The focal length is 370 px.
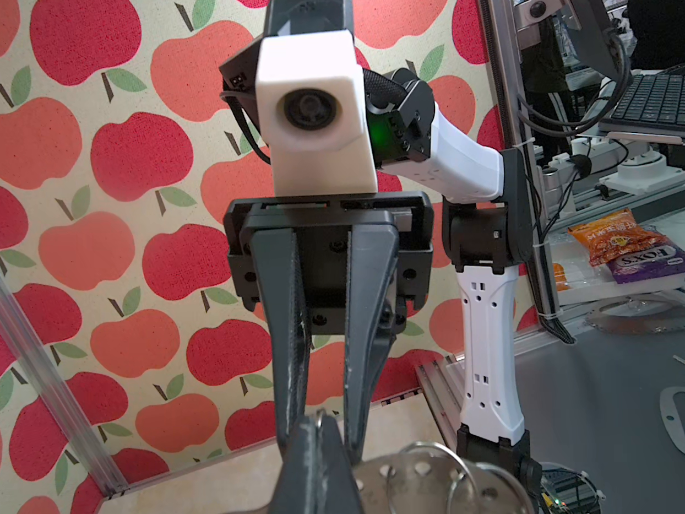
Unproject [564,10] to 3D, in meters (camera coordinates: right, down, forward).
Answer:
(0.362, -0.380, 0.605)

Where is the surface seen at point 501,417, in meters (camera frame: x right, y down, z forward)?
(0.191, 0.180, 0.484)

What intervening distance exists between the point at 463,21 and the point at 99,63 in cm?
62.9

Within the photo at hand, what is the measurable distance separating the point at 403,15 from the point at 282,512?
0.702m

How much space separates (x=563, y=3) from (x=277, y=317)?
0.697 metres

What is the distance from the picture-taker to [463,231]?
47.0 cm

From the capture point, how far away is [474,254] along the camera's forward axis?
0.475 metres

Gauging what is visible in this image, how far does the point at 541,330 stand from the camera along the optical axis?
826 millimetres

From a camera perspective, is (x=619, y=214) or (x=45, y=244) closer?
(x=45, y=244)

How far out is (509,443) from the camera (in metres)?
0.480

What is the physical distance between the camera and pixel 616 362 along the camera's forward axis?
2.334 ft

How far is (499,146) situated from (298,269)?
659 millimetres

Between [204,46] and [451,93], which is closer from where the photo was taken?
[204,46]

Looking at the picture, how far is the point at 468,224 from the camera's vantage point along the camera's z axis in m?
0.465

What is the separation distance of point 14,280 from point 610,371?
3.657ft

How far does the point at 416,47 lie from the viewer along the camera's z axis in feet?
2.073

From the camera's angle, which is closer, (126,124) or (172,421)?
(126,124)

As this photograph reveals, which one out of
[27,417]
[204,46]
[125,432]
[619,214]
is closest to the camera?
[204,46]

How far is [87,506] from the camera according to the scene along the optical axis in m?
0.784

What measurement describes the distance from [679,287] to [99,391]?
122.9 cm

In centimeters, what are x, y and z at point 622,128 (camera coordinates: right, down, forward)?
(40.7, -17.9, 56.0)

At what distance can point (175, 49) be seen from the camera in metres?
0.578

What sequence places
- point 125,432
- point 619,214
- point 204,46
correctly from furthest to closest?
point 619,214, point 125,432, point 204,46
